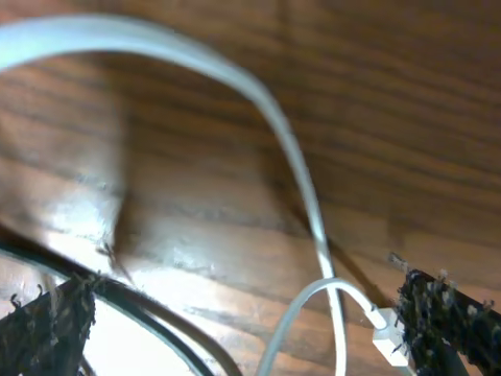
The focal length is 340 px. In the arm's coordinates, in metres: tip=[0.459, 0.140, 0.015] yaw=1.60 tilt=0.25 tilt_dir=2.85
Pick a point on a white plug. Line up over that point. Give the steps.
White plug: at (388, 337)
Spot straight below the gripper: (232, 275)
Offset right in the picture ≈ 0.058 m
Offset up in the picture ≈ -0.026 m
Picture right, in the arm's axes = (cos(yaw), sin(yaw)) = (cos(1.60), sin(1.60)) = (-0.029, 1.000)
Picture up, in the arm's axes = (-sin(yaw), cos(yaw)) = (-1.000, -0.029)
Move = offset right × picture right + offset up × picture up = 0.058 × (-0.029, 1.000) + (-0.026) × (-1.000, -0.029) = (0.024, 0.059) m
New position = tip + move = (0.459, 0.140) + (0.024, 0.059) = (0.483, 0.199) m
Length of the move = √(0.024² + 0.059²) = 0.064 m
Lined up already (within 0.02 m)? 0.064 ≥ 0.02, so no
